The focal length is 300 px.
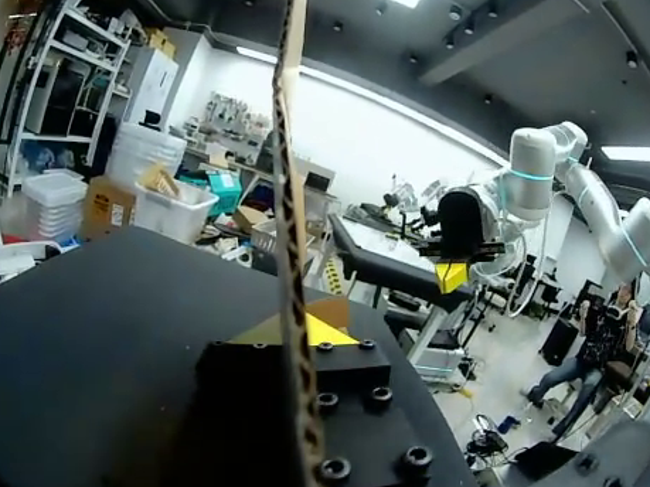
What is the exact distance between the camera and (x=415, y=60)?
3904 mm

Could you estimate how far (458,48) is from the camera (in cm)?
267.2

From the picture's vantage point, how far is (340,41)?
389.3 centimetres

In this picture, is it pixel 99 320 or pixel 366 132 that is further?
pixel 366 132

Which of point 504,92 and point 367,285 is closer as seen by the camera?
point 367,285

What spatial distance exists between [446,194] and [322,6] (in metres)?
4.30

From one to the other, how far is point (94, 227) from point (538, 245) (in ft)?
22.39

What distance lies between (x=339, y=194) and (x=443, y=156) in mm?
2104

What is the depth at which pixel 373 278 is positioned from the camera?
1.32 metres

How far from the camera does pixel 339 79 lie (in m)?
4.32

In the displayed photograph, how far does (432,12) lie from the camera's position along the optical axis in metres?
2.54

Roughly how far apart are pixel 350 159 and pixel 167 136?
12.017 ft

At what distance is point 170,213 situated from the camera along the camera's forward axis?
3.446 feet

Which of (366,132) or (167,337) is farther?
(366,132)

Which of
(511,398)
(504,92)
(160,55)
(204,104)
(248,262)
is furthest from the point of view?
(204,104)

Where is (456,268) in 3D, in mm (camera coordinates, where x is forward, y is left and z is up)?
(354, -167, -35)

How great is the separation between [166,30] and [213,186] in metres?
4.22

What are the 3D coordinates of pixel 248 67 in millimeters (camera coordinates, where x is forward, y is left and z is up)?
(4316, 1260, 2977)

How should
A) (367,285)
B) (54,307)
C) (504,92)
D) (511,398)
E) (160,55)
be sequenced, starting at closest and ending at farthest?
1. (54,307)
2. (367,285)
3. (511,398)
4. (160,55)
5. (504,92)

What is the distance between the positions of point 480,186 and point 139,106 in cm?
401.3

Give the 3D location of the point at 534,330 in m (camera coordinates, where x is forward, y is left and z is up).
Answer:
(4.182, -3.709, -1.647)

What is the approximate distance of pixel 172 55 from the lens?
3378 mm

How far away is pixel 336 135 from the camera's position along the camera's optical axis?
4703 millimetres
